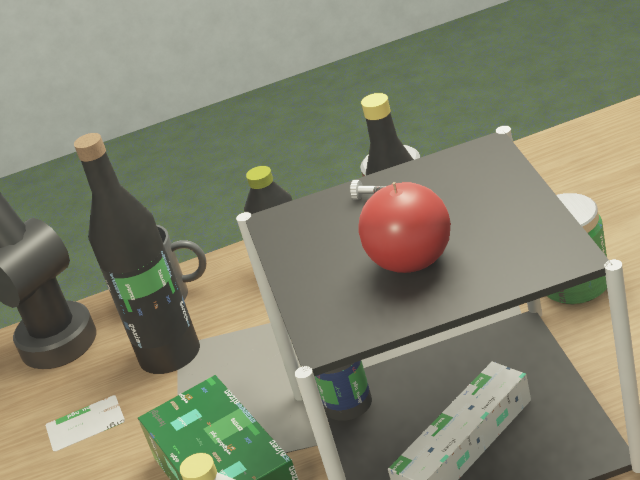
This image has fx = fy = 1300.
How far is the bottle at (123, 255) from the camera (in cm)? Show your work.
Real span: about 7.4 cm
Edges: (99, 265), (161, 240)
Span in the image = sqrt((161 - 99)^2 + (265 - 240)^2) = 67 px
Distance = focal length * real span / span in the image = 1300 * 7.4 / 67 = 143.6 cm
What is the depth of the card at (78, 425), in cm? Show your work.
Real span: about 8.5 cm
Edges: (49, 438), (119, 408)
Span in the image = sqrt((119 - 49)^2 + (438 - 408)^2) = 76 px
Distance = focal length * real span / span in the image = 1300 * 8.5 / 76 = 145.4 cm
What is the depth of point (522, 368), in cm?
138.1
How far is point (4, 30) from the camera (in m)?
3.695
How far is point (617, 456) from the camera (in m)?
1.248
